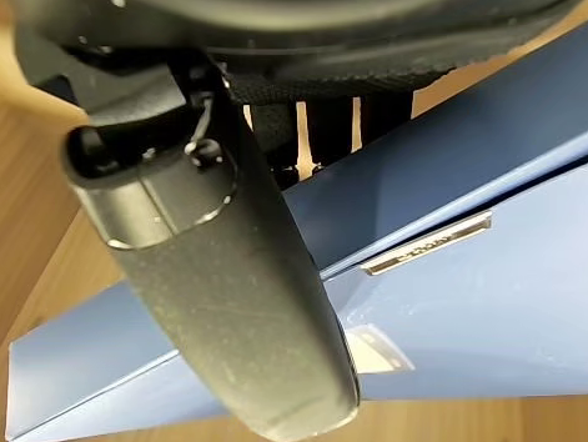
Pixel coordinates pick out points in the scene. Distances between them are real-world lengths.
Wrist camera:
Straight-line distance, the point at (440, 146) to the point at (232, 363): 0.082 meters.
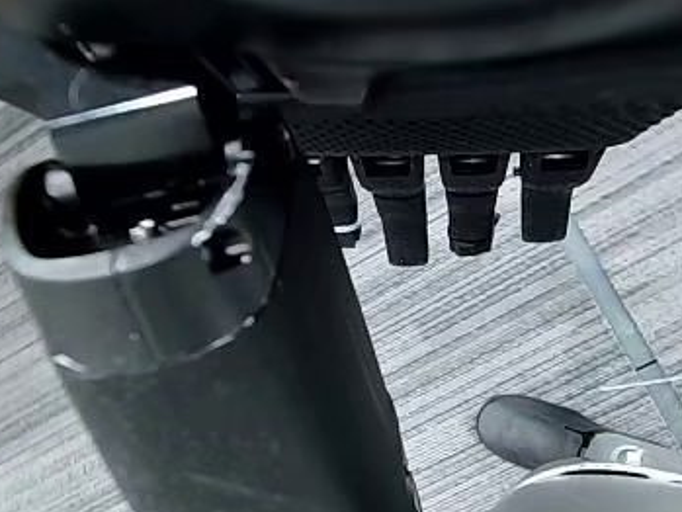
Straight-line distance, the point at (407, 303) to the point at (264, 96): 0.567 meters.
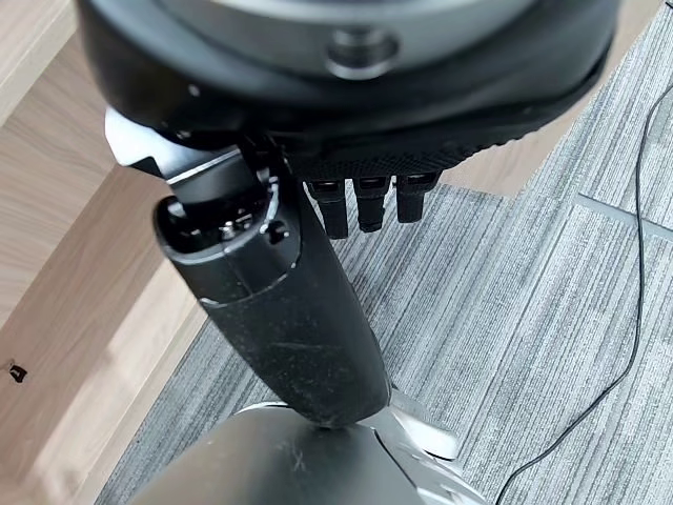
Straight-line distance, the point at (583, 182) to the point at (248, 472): 0.683 meters.
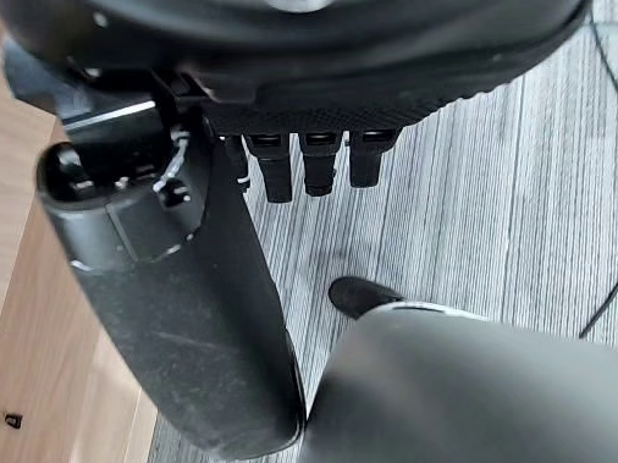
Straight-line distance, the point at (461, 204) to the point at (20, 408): 0.769 meters.
